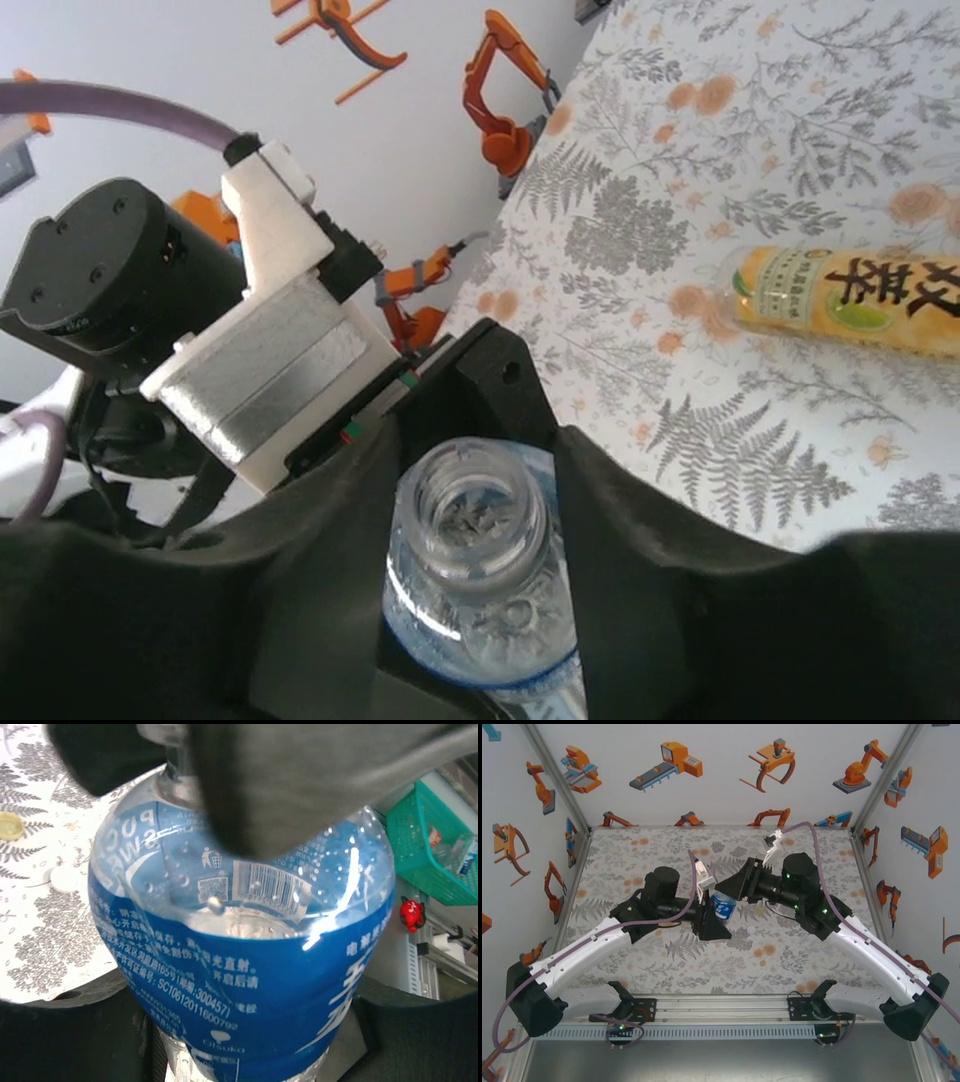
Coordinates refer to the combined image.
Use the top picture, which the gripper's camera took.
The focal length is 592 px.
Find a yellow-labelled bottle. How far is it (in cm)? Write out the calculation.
Location: (862, 300)
Edges: (845, 339), (848, 253)
Span in pixels = sqrt((848 - 845)^2 + (339 - 253)^2) = 86 px
Physical span: about 5.4 cm
Depth = focal length * physical span / span in pixels = 592 * 5.4 / 86 = 37.2 cm
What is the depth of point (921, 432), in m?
0.359
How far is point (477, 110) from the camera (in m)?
0.761
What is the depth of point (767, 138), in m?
0.495
